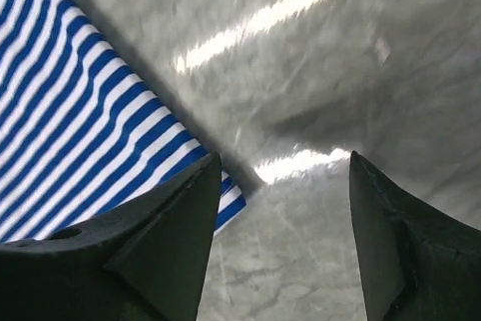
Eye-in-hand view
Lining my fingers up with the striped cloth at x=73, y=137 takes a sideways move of 109 mm left.
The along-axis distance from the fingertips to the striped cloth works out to 36 mm.
